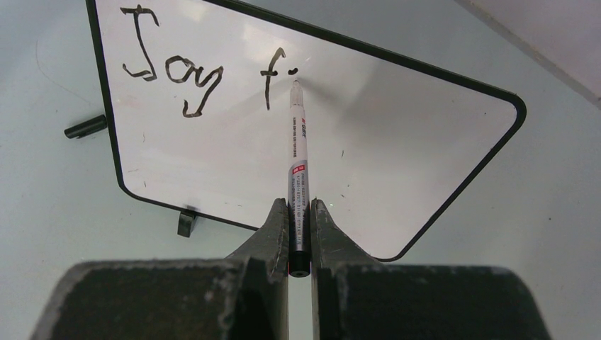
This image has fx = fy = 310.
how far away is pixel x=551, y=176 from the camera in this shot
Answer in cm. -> Relative to the camera, pixel x=551, y=176 sits at a depth of 39.7 cm.
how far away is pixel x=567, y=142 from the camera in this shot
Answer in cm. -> Relative to the camera, pixel x=567, y=142 sits at a depth of 40.9 cm.
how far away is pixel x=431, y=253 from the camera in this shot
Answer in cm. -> Relative to the camera, pixel x=431, y=253 sits at a depth of 36.1 cm.
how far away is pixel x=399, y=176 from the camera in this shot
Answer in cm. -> Relative to the camera, pixel x=399, y=176 sits at a depth of 26.2 cm.
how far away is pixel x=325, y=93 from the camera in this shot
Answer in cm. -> Relative to the camera, pixel x=325, y=93 sits at a depth of 22.2 cm.
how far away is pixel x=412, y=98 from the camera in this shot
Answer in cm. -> Relative to the camera, pixel x=412, y=98 sits at a depth of 21.8 cm.
